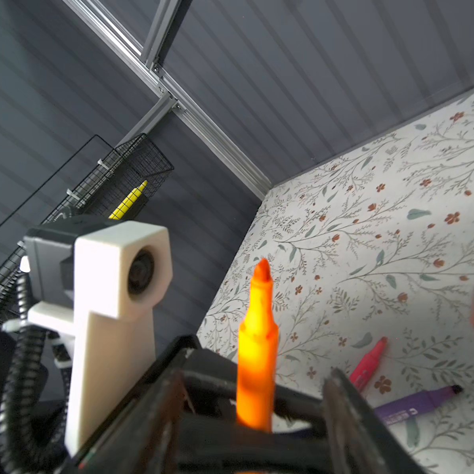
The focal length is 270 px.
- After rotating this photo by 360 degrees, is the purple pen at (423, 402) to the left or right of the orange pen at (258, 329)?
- right
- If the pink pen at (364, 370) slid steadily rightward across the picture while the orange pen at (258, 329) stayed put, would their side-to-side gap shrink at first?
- no
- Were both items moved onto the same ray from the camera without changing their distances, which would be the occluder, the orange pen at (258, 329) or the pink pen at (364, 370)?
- the orange pen
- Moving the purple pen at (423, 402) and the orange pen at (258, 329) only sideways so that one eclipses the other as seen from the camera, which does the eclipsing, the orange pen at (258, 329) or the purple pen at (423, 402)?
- the orange pen
